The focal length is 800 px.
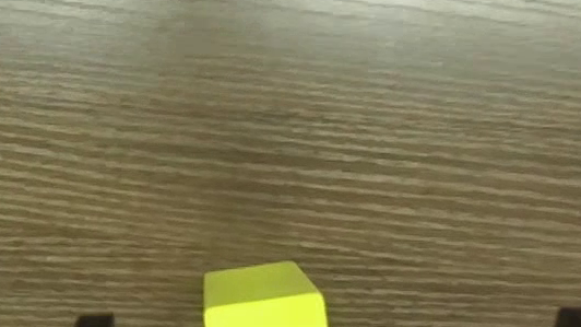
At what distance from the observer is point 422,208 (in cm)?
27.9

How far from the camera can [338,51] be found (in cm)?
27.3

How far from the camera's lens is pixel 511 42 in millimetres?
279

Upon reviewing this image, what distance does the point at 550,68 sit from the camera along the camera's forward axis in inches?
11.09

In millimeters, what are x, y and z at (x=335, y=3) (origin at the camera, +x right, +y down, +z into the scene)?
(14, -51, 272)

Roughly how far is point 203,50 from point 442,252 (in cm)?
10.6

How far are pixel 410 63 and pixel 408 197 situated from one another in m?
0.044

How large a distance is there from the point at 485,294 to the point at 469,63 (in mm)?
79

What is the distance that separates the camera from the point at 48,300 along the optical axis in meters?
0.265

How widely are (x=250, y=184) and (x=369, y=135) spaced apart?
0.043m

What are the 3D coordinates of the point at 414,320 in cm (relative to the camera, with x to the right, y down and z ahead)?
(4.3, 5.5, 28.2)

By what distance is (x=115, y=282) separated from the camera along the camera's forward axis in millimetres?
268

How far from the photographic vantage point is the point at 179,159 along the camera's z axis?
26.9cm

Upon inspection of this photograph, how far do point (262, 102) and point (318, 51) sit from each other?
0.024 metres

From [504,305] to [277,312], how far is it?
0.102 m

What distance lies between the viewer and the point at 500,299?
285mm

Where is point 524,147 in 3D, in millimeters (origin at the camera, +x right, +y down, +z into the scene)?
(78, -5, 282)

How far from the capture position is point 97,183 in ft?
0.872
